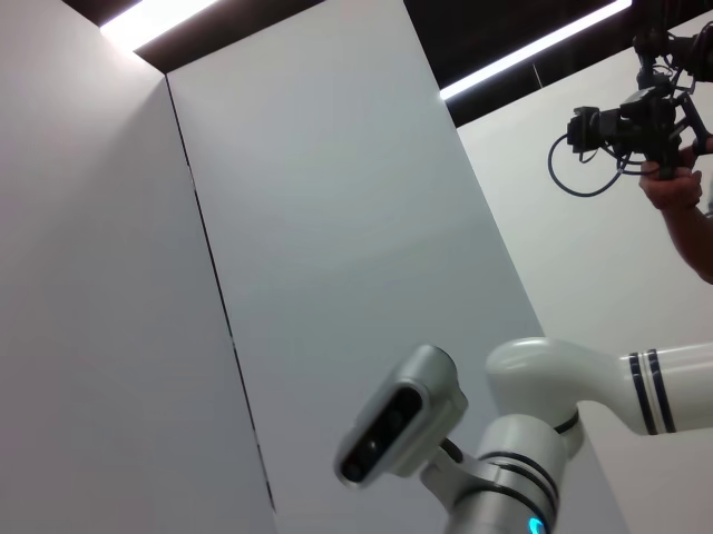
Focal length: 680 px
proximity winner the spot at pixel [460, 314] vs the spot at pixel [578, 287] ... spot at pixel [460, 314]
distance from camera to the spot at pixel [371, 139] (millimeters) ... 995
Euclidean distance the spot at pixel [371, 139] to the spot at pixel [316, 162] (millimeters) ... 88
